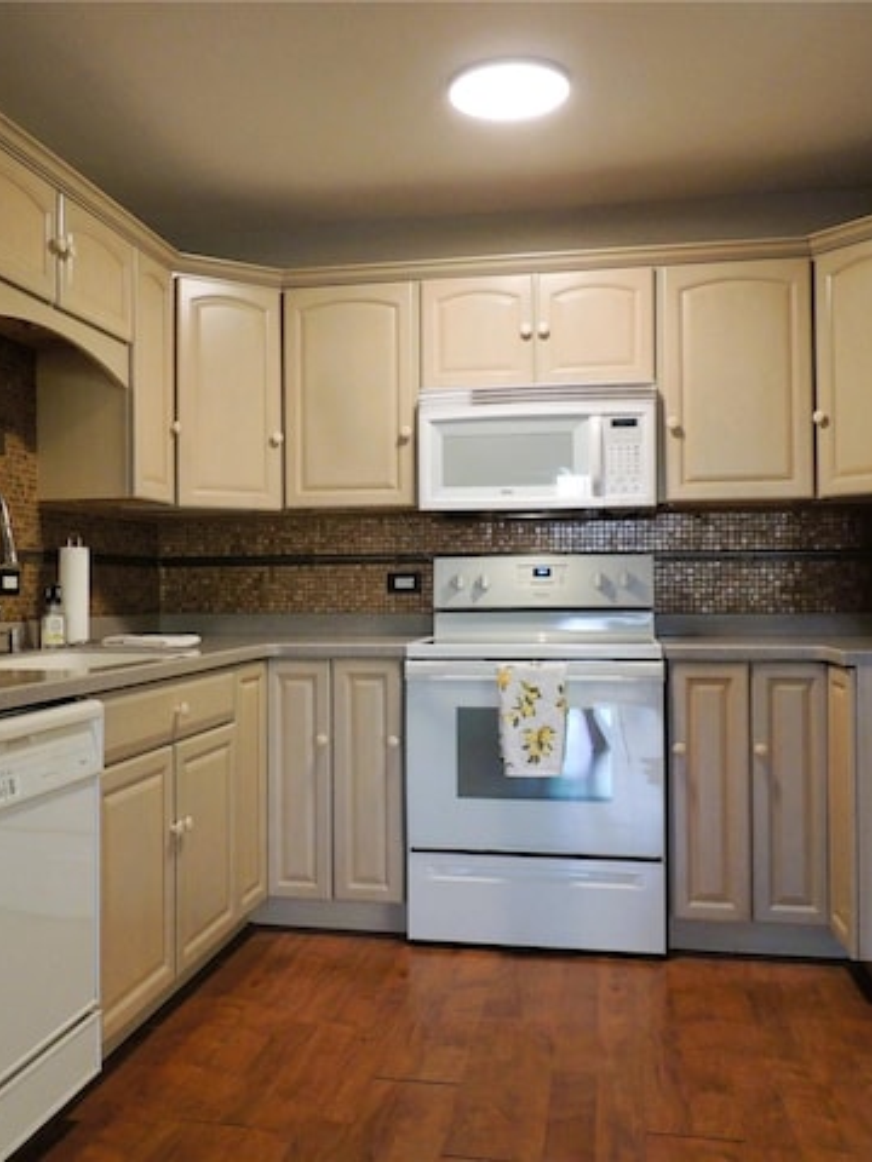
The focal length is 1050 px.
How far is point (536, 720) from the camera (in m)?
3.018
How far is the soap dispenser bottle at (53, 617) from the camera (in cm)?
302.1
